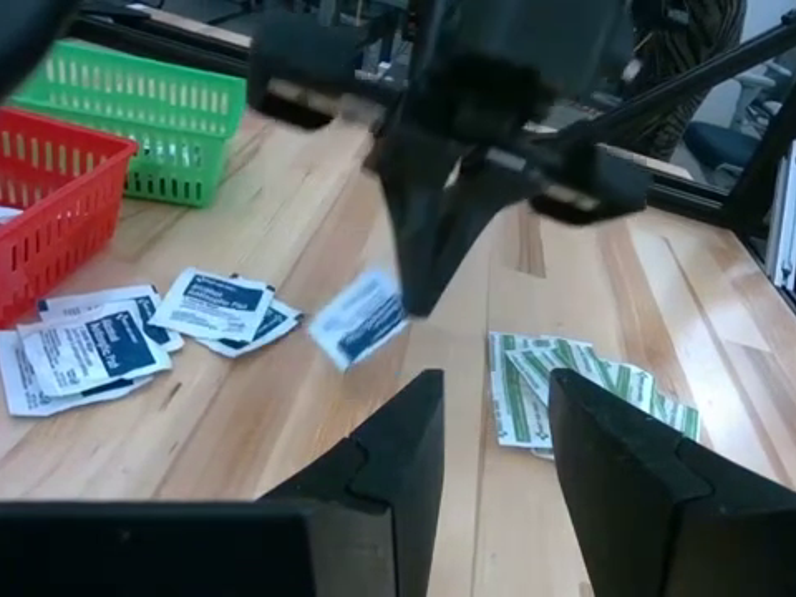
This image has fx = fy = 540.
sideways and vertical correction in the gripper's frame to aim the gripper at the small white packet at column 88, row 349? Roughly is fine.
Left by 17 centimeters and down by 4 centimeters.

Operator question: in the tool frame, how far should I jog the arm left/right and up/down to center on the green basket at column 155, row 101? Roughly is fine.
Left by 23 centimeters and up by 6 centimeters.

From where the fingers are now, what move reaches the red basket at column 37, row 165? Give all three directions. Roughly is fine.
Left by 23 centimeters, up by 3 centimeters and forward by 20 centimeters.

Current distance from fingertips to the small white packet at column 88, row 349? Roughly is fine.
21 centimeters.

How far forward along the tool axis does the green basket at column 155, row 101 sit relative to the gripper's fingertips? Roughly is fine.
32 centimeters.

